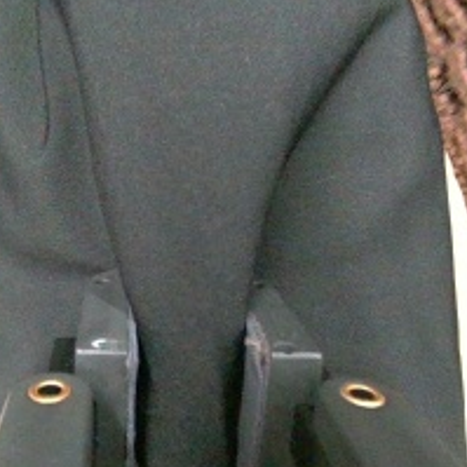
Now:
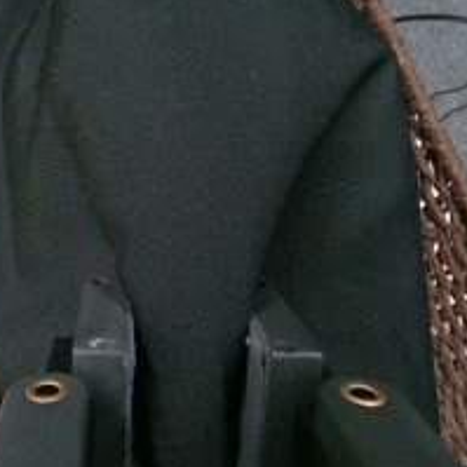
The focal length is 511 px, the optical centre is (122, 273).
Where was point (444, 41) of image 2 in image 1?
out of view
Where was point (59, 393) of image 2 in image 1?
on the gripper
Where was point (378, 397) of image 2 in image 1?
on the gripper
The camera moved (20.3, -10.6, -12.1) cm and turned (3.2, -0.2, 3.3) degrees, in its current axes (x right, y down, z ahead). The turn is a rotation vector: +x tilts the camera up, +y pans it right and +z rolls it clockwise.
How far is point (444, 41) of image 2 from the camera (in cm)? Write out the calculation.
In image 1: out of view, so can't triangulate
Estimated depth ≈ 120.5 cm
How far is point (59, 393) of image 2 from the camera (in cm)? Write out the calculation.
In image 1: it moves with the camera, so can't triangulate
Estimated depth ≈ 7.2 cm
